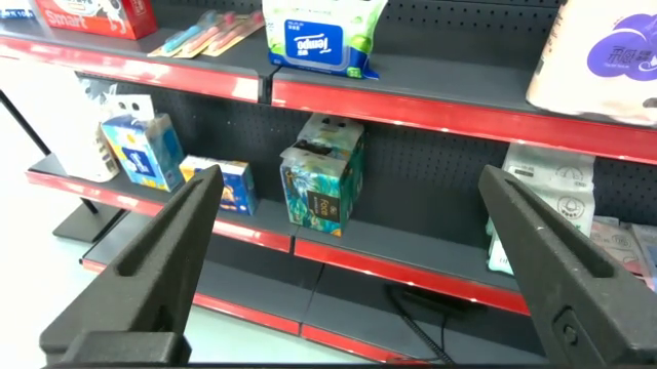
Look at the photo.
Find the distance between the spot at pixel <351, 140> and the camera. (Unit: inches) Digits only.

28.4

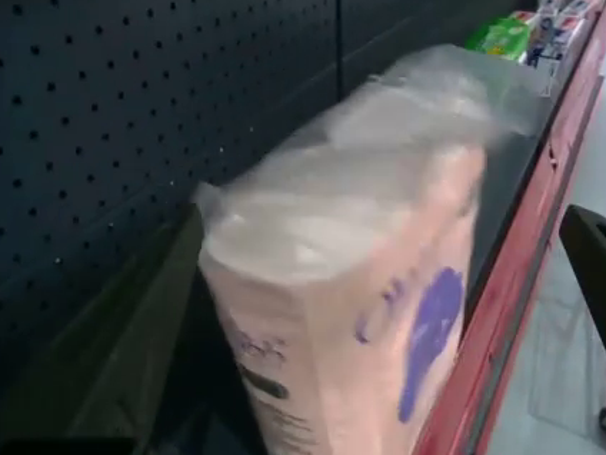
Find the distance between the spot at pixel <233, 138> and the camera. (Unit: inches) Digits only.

19.8

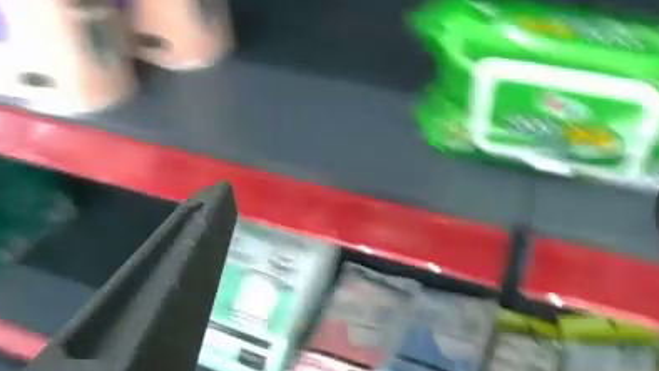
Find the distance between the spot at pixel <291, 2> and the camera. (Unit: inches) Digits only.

25.0

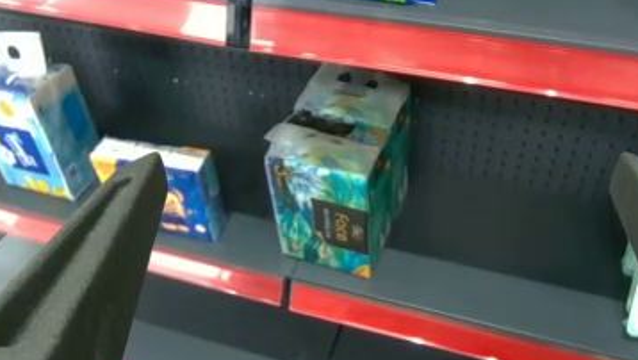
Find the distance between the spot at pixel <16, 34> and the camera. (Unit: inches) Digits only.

30.3

